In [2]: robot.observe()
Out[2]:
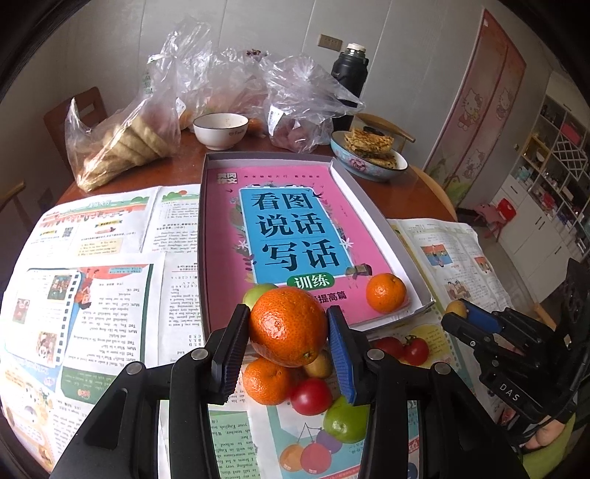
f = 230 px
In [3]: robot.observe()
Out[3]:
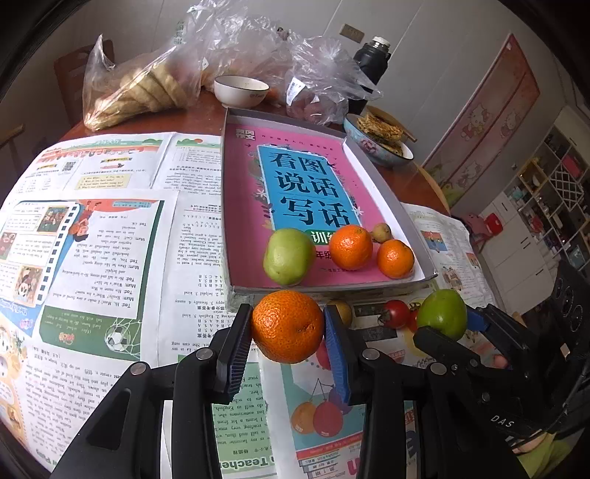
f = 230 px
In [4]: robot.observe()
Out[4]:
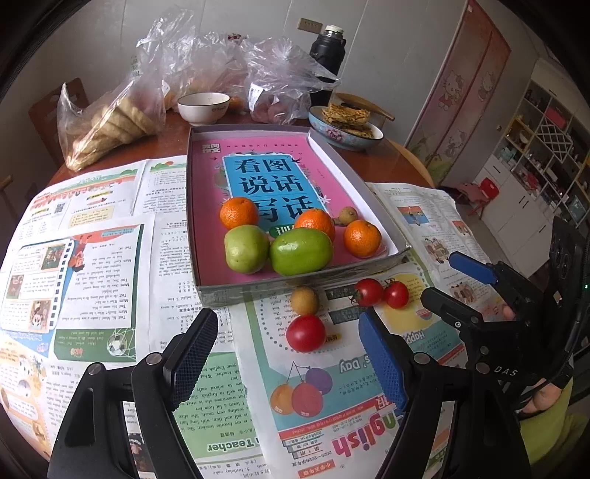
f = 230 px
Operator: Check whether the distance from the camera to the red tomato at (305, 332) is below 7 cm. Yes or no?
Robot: no
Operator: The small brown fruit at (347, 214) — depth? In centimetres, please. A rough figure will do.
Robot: The camera is 26 cm from the small brown fruit at (347, 214).
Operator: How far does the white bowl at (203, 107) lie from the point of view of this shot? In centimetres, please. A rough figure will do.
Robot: 35 cm.
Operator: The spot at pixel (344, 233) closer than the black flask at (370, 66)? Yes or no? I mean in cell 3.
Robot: yes
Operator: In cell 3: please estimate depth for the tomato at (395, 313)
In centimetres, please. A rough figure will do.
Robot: Around 19 cm.
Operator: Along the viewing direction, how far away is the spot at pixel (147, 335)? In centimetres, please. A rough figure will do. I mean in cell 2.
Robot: 17 cm, roughly.
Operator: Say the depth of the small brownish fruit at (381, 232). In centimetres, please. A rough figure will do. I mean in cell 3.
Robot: Somewhere near 25 cm.
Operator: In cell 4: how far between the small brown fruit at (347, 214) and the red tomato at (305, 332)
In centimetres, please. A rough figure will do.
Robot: roughly 15 cm
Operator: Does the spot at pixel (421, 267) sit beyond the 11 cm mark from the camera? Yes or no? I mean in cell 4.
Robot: yes
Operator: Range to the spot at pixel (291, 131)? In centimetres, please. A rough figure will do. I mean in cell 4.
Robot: It's 39 cm away.
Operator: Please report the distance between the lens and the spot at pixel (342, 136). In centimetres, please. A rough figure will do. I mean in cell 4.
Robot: Around 41 cm.
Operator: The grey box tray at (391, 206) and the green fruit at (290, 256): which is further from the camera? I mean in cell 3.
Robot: The grey box tray, by depth.
